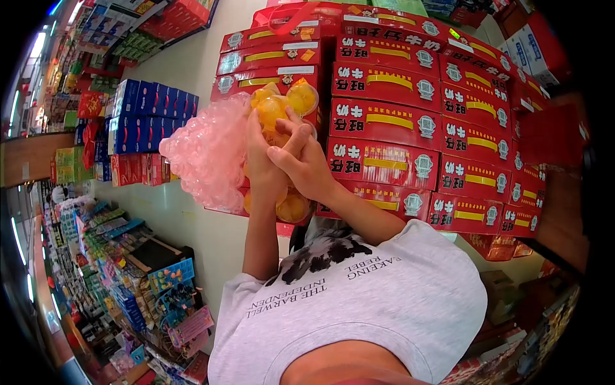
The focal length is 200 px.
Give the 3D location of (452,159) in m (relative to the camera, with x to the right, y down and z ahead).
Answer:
(0.369, -0.074, 0.353)

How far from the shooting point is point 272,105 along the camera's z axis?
319 mm

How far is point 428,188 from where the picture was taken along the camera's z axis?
1.252 feet

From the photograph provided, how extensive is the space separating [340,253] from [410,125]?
0.32 meters

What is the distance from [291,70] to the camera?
1.216 ft

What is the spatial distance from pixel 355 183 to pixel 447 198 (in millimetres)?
241

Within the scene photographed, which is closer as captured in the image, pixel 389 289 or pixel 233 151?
pixel 389 289

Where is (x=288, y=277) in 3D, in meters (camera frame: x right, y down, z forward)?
(-0.014, 0.154, 0.327)

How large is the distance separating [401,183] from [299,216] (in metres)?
0.24

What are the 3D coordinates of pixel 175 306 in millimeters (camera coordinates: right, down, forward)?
(-1199, 1151, 1440)

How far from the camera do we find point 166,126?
1.34 metres

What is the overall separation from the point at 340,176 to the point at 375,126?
0.451ft

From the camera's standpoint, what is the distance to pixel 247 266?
0.36 m

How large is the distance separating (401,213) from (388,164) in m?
0.12

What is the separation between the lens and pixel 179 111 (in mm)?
1446

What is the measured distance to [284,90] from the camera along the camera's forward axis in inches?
14.98

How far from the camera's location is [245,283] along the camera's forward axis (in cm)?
34.3

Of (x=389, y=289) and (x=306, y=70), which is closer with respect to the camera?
(x=389, y=289)

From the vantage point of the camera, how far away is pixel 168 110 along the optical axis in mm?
1332

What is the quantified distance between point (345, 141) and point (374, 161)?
0.08 metres
